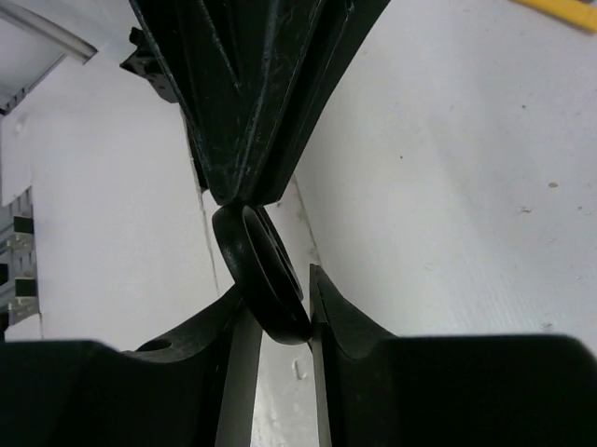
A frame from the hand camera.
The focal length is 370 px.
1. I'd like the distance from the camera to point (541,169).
0.288 metres
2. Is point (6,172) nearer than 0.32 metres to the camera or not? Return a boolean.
false
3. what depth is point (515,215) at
0.291 metres
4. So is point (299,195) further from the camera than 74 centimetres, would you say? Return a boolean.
false
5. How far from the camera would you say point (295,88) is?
0.109 metres
